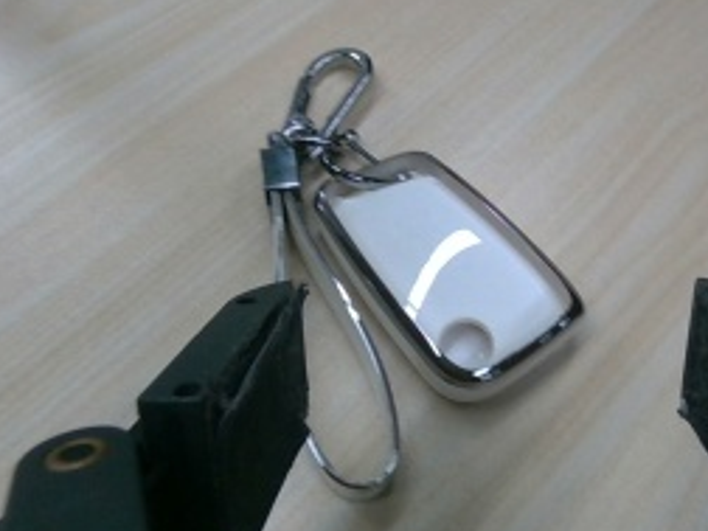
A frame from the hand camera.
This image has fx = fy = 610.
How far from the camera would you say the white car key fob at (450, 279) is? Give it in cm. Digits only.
14.7
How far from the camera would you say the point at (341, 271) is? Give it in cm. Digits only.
16.1
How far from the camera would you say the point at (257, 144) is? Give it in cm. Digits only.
18.8
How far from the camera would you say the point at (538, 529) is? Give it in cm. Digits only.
12.8
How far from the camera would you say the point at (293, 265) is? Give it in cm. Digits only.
16.6
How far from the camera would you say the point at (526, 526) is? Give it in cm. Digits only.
12.8
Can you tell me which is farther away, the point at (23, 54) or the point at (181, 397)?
point at (23, 54)
